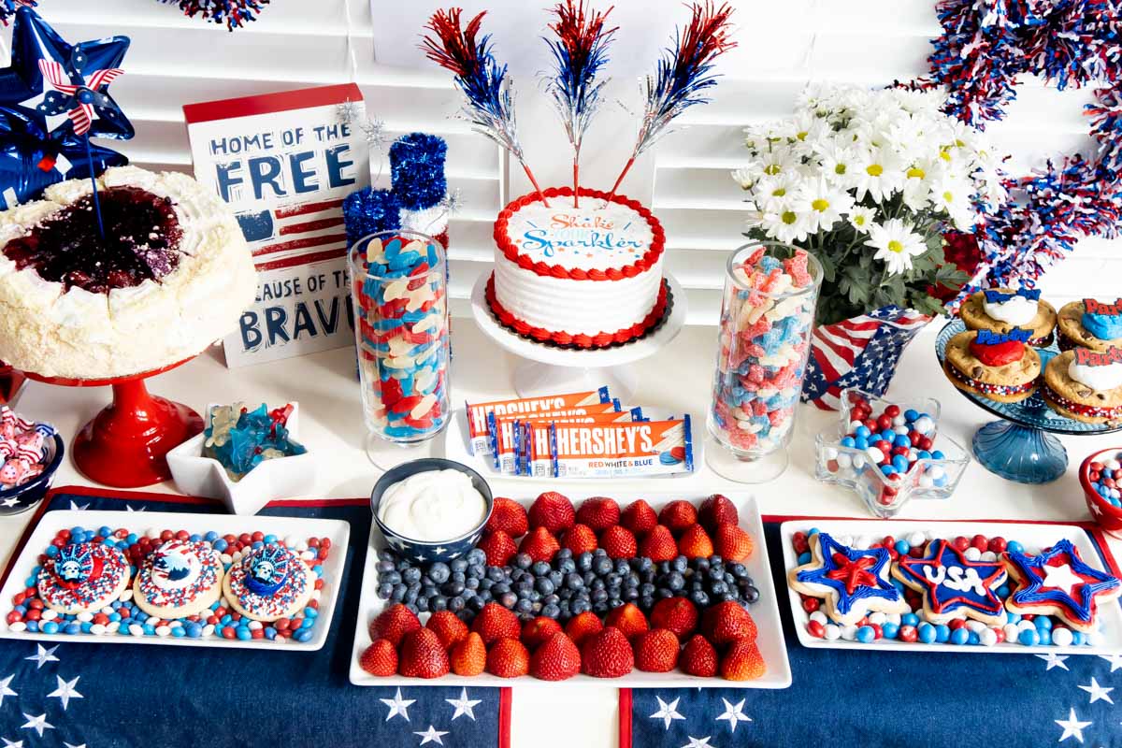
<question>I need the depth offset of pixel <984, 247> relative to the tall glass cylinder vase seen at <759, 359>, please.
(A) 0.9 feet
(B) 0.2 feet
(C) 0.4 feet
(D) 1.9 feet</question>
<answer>(A)</answer>
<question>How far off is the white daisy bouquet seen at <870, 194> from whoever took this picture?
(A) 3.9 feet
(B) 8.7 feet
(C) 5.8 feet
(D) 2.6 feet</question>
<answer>(C)</answer>
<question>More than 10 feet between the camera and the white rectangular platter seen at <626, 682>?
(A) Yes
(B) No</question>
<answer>(B)</answer>
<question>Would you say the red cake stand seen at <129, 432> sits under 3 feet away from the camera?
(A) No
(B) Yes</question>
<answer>(A)</answer>
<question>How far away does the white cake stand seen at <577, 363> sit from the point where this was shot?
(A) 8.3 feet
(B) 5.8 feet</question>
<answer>(B)</answer>
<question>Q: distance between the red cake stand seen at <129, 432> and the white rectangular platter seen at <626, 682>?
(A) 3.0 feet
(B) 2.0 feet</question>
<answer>(B)</answer>
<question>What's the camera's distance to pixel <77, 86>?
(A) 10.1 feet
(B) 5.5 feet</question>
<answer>(B)</answer>
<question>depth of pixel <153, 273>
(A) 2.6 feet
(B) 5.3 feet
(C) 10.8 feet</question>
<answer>(B)</answer>
